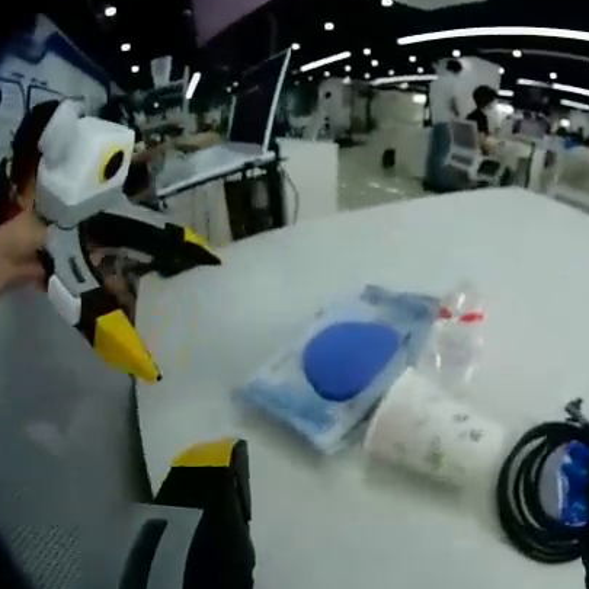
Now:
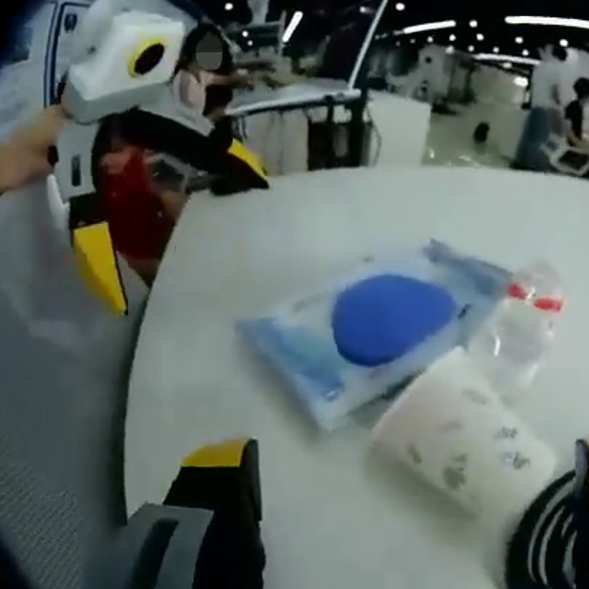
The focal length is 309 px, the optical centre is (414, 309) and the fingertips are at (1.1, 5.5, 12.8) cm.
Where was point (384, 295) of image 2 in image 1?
[341, 341]
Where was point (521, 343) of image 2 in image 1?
[457, 353]
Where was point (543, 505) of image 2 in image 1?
[512, 462]
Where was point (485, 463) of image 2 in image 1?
[452, 442]
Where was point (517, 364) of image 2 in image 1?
[457, 369]
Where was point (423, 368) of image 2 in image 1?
[387, 390]
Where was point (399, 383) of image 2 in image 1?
[371, 406]
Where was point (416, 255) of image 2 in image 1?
[358, 300]
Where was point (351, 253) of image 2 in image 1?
[302, 310]
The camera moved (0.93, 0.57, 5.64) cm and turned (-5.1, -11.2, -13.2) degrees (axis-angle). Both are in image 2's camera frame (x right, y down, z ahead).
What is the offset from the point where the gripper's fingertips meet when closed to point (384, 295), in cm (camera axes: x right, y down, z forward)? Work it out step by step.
Match in image 1: (341, 341)
Lens distortion: too large to triangulate
Estimated depth: about 25.0 cm
Right of the camera = (x - centre x) * depth / focal length = (384 - 414) * 25.0 / 309 = -2.4 cm
Down from the camera = (y - centre y) * depth / focal length = (295 - 309) * 25.0 / 309 = -1.1 cm
From the fingertips = (right, down, depth) - fingertips = (-2.4, -1.1, 25.0) - (1.1, 5.5, 12.8) = (-3.5, -6.6, 12.2) cm
Would the fingertips close on that exact spot? no
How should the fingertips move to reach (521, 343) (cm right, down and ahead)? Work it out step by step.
Match in image 1: (457, 353)
Lens distortion: too large to triangulate
Estimated depth: about 19.1 cm
Right of the camera: about 6.9 cm
Down from the camera: about 2.2 cm
From the fingertips = (right, down, depth) - fingertips = (6.9, 2.2, 19.1) - (1.1, 5.5, 12.8) = (5.8, -3.3, 6.3) cm
Would the fingertips close on that exact spot? no
